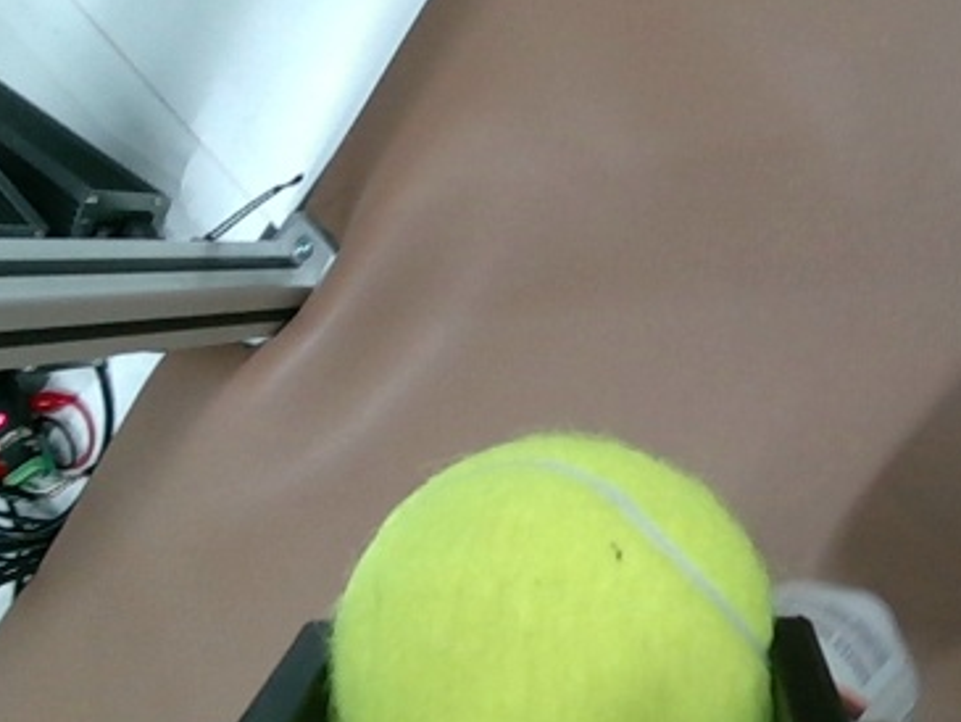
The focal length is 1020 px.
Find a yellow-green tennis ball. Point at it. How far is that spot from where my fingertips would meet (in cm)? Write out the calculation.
Where the fingertips would meet: at (557, 659), depth ≈ 16.4 cm
Yellow-green tennis ball: at (551, 628), depth ≈ 12.1 cm
Forward = object depth − fingertip depth = 12.1 − 16.4 = -4.3 cm
Right of the fingertips ≈ 0.2 cm
Down from the fingertips ≈ -1.9 cm
Total distance = √(forward² + right² + down²) = √((-4.3)² + 0.2² + (-1.9)²) = 4.7 cm
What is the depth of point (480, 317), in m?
0.513
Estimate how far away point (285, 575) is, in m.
0.562
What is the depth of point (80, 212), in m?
0.556
